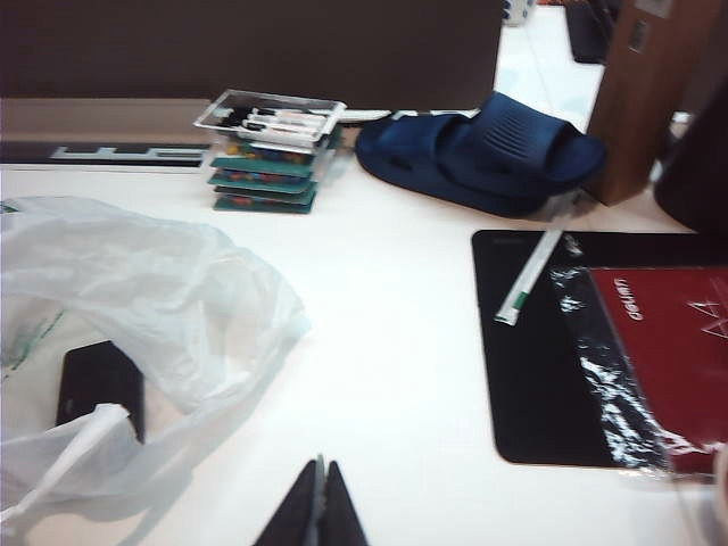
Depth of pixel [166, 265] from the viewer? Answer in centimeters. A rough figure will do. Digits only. 46
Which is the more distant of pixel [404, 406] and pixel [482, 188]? pixel [482, 188]
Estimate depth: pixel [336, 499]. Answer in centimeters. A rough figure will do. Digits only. 9
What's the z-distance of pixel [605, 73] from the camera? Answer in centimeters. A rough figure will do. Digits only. 58
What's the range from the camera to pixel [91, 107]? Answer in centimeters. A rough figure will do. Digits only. 79
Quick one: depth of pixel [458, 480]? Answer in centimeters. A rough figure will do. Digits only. 41
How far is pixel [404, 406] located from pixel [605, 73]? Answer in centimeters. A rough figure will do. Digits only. 43
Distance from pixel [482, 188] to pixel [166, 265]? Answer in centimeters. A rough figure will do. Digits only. 37
